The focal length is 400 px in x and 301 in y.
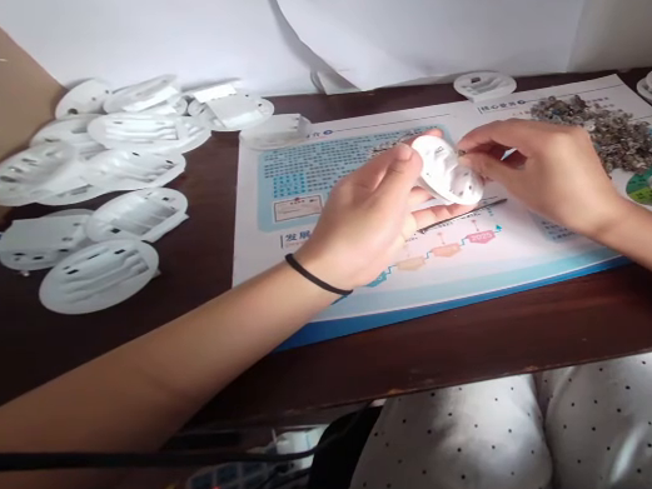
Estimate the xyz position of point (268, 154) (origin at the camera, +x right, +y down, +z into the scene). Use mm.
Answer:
(-52, -114, 415)

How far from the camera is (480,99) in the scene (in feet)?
1.261

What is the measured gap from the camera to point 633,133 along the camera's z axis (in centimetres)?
30.0

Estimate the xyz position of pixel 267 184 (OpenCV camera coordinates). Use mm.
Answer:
(-47, -71, 390)

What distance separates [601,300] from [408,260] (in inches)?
5.60

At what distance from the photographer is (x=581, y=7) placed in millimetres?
301

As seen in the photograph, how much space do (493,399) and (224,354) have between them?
0.283m

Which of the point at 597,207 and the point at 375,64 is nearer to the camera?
the point at 597,207

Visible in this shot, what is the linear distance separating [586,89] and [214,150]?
1.308 ft

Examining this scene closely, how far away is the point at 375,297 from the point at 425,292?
1.33 inches

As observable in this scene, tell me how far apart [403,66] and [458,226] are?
0.883 feet

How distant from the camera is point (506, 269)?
270 millimetres

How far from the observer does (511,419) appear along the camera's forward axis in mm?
387

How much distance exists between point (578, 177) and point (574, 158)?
0.016 meters

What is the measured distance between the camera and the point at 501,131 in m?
0.220

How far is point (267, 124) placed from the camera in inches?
16.76

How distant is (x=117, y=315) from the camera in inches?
13.47

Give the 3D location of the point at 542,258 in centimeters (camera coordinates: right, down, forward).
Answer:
(15.1, 1.8, 26.5)

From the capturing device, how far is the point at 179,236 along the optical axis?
38.7cm
